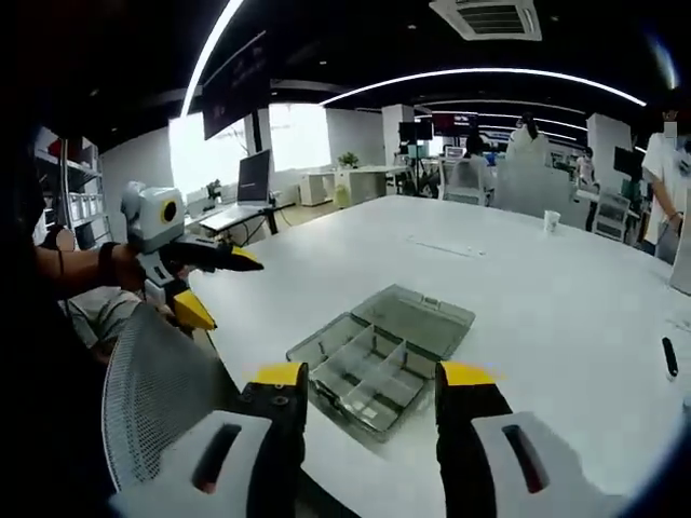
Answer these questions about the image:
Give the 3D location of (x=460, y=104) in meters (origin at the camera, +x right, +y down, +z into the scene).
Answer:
(2.660, -4.302, 4.712)

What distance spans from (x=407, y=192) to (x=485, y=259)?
410.4 centimetres

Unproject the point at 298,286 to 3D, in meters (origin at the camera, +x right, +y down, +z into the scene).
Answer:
(-0.147, 0.057, 0.503)

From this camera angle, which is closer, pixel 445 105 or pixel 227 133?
pixel 227 133

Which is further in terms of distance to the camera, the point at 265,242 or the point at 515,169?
the point at 515,169

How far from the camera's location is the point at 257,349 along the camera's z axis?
0.328 m

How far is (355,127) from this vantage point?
544.3 cm

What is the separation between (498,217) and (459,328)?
787mm

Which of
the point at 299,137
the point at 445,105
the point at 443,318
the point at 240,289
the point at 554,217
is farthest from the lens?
the point at 445,105

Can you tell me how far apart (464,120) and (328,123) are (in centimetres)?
375.8

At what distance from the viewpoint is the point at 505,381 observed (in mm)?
227

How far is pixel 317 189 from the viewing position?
4655 millimetres

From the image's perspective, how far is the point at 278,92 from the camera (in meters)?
3.711

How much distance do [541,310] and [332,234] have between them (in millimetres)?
675

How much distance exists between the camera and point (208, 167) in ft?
10.800

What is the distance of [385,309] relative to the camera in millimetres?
360

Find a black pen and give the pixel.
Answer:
(669,356)

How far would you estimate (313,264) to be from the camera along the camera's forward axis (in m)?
0.595
